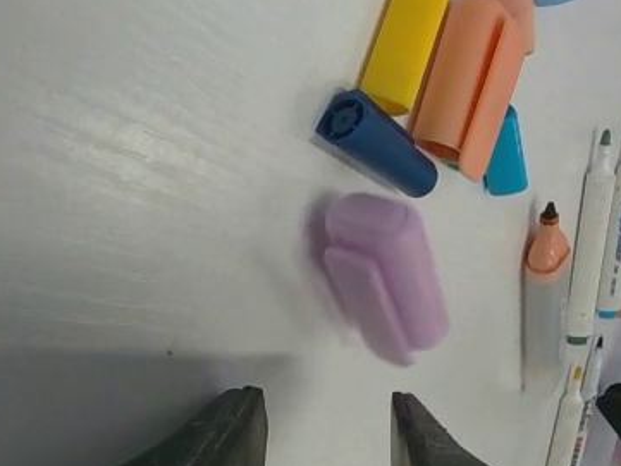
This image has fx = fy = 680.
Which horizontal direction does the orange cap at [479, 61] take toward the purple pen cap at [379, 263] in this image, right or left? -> left
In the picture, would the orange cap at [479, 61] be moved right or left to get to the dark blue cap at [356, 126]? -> left
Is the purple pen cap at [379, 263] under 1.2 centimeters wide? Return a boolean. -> false
